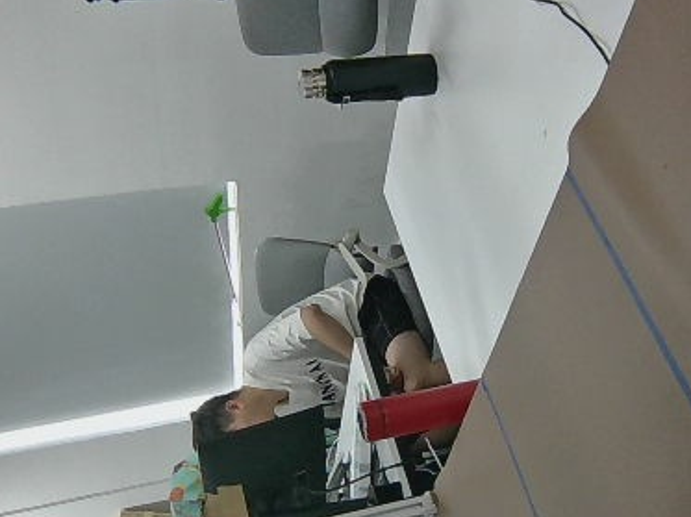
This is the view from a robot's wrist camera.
Which is further off, pixel 628,115 or pixel 345,76? Tell me briefly. From the camera's viewpoint, the farther of pixel 628,115 and pixel 345,76 is pixel 345,76.
Which one's nearer, pixel 271,460 or pixel 523,136? Tell me briefly. Of pixel 271,460 and pixel 523,136, the camera is closer to pixel 523,136.
How far off is pixel 271,460 from pixel 523,136? Tell me briefly. The distance of pixel 523,136 from pixel 271,460 is about 1.30 m.
Estimate depth: pixel 538,427. Tell me briefly. The camera is separated from pixel 538,427 by 0.98 m.
What distance is there between pixel 445,43 and pixel 345,76? Tell me briefly. A string stretched from pixel 445,43 to pixel 345,76 would measure 0.17 m.
Is pixel 275,462 more than 3 m from where the picture was taken? No
